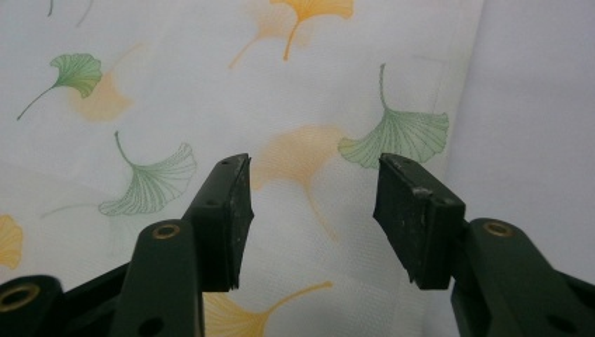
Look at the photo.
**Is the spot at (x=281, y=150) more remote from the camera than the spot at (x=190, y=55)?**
No

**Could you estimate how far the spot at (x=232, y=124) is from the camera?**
17.4 cm

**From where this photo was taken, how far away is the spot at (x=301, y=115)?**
16.8 cm

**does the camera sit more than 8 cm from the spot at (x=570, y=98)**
Yes

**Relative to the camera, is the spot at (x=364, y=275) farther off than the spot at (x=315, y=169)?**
No

